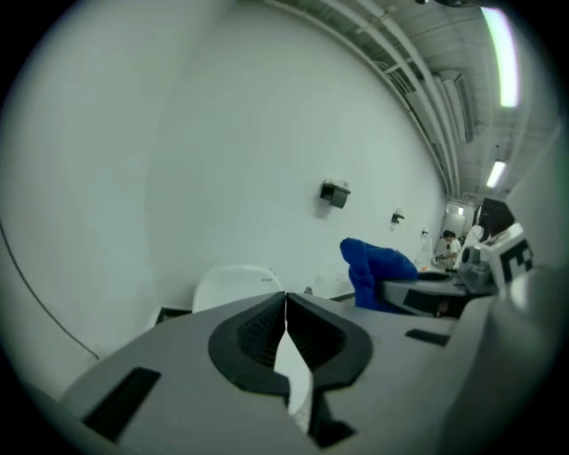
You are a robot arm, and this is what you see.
[INFO] depth at the surface at (285, 195) (mm): 801
[INFO] distance between the surface at (244, 115) and the surface at (306, 310) (mm): 857
[INFO] real distance the surface at (166, 269) to the surface at (315, 234) (mm): 1020
[INFO] camera proximity the surface at (299, 291) vs the surface at (166, 269): surface at (166, 269)
[INFO] distance camera to the surface at (315, 234) (mm): 956
